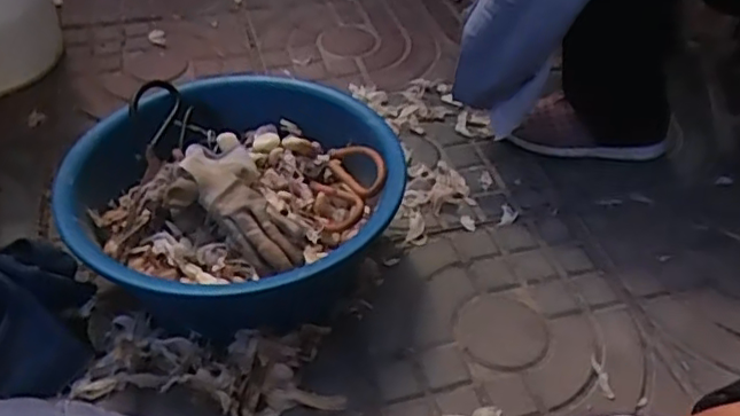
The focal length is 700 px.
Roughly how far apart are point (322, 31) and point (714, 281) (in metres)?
0.692

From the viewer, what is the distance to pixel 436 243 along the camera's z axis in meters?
0.793

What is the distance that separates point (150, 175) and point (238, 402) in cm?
26.7

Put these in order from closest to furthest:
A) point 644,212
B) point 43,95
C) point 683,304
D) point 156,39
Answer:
point 683,304 < point 644,212 < point 43,95 < point 156,39

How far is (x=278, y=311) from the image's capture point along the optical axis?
0.671 meters

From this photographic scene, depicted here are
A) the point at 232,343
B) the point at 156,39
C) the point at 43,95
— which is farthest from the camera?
the point at 156,39

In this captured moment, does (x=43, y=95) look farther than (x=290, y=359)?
Yes

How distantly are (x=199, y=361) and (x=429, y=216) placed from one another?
0.312m

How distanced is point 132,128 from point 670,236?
1.976 ft

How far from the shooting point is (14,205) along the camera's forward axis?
832 millimetres

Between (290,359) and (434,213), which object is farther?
(434,213)

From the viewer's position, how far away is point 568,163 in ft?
2.837

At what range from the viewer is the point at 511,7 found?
71.5 cm

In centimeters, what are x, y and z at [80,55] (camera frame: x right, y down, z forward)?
(-44.2, -23.3, 106.4)

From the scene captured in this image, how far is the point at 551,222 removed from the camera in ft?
2.629

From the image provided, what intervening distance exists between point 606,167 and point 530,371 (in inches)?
12.03

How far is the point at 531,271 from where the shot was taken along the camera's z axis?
75.5 centimetres

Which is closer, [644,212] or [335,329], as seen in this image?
[335,329]

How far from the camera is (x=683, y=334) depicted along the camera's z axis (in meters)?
0.699

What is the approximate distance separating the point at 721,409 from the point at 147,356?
0.533 metres

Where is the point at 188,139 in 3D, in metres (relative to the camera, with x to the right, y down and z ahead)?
(-0.206, -0.078, 0.791)

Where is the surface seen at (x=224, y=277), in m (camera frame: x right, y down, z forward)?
(-0.137, 0.066, 0.655)

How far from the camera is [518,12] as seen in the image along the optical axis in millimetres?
708
